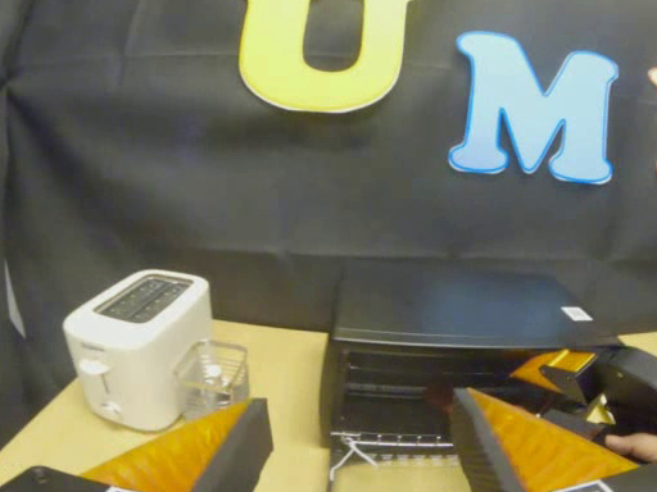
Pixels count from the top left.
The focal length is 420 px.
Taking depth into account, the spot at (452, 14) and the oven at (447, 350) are 65.3 centimeters apart.
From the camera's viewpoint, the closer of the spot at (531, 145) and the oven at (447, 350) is the oven at (447, 350).
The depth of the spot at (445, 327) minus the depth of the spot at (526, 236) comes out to -29.7 centimeters.
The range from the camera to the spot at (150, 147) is 68.6 centimeters.
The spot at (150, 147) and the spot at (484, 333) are 64.7 centimeters apart.
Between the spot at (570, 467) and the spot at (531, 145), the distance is 73.3 centimeters.
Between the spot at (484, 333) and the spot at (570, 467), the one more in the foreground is the spot at (570, 467).
